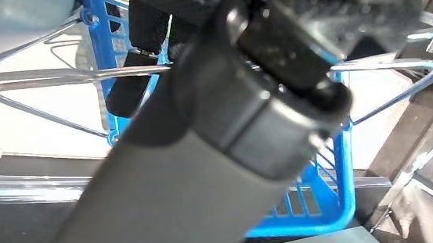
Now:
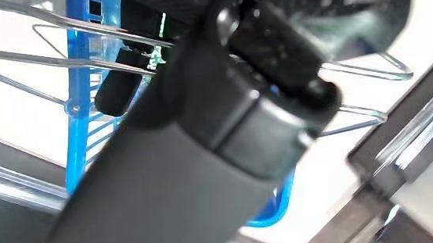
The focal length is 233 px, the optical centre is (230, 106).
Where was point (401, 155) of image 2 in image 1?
out of view
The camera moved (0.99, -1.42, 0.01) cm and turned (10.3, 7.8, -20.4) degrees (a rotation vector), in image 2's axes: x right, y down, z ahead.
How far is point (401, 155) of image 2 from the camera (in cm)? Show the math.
Same point in image 1: out of view, so can't triangulate
Depth ≈ 101.2 cm
